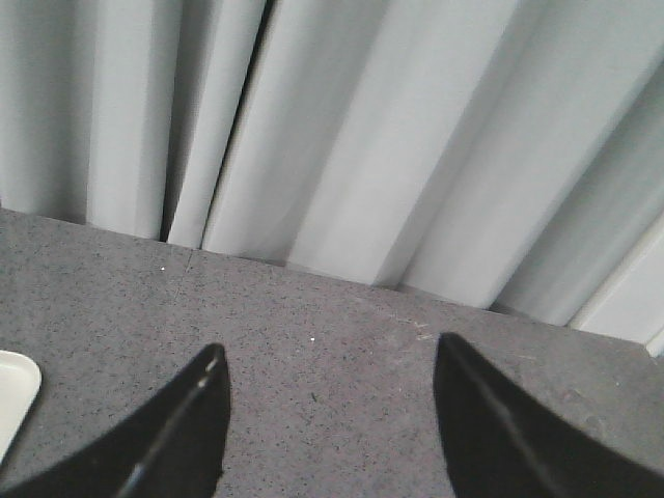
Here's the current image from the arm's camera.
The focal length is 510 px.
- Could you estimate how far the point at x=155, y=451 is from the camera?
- Approximately 71 mm.
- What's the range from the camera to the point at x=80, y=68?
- Approximately 549 mm.
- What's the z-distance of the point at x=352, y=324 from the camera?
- Approximately 629 mm.
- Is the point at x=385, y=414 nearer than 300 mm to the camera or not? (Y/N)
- N.
